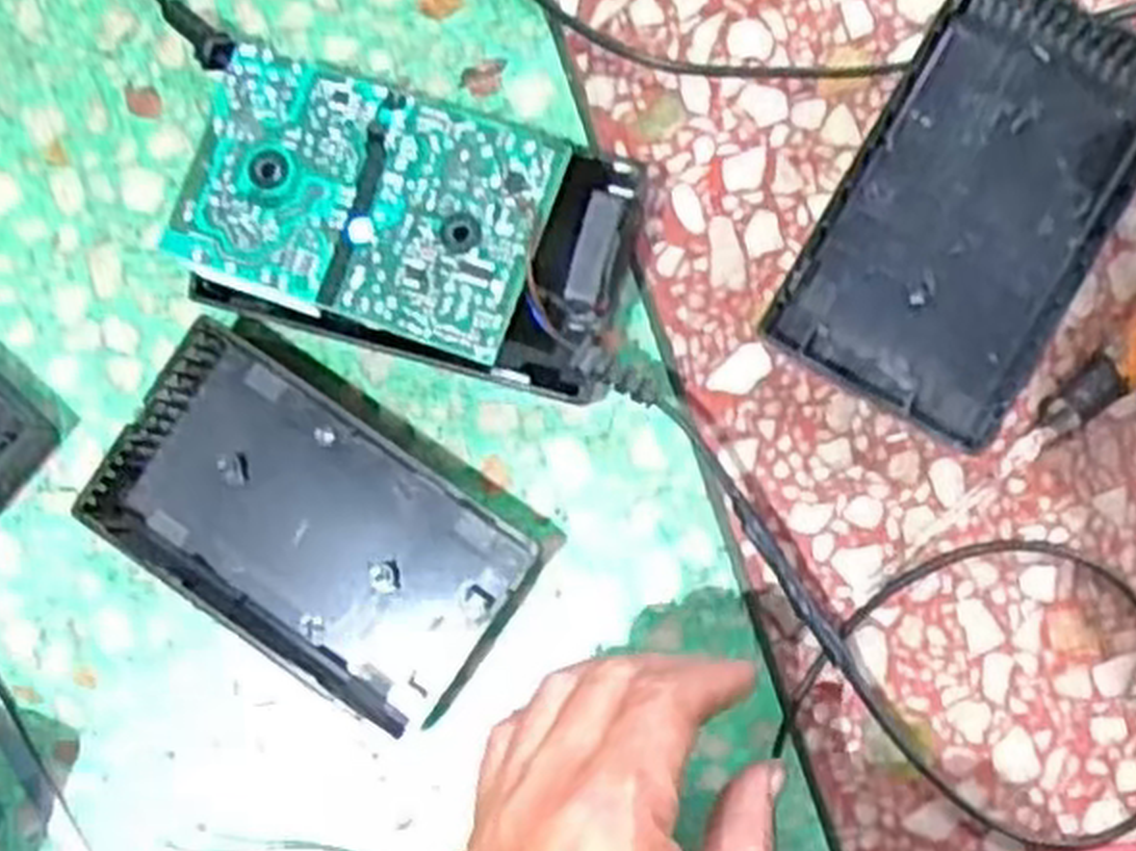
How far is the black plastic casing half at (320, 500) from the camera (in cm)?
45.6
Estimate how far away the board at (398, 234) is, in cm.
43.7
